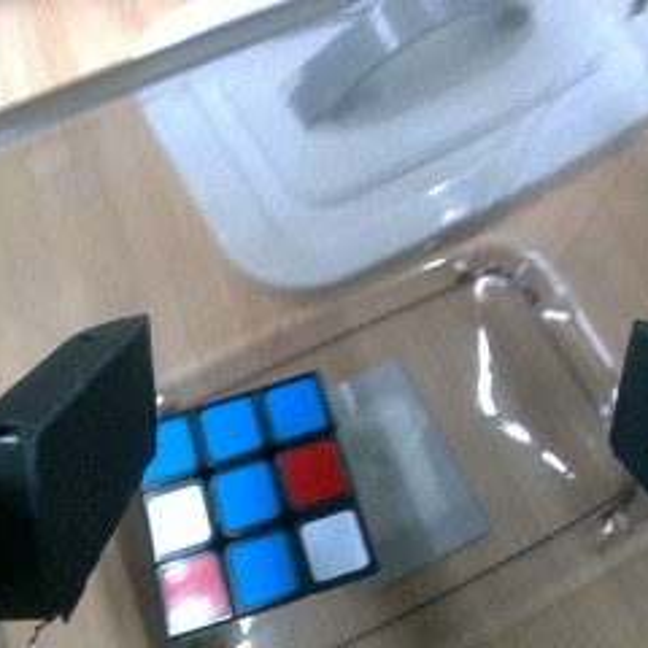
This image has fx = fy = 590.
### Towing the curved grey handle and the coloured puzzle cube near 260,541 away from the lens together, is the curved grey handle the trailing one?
no

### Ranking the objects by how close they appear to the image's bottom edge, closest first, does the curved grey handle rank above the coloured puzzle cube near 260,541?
no

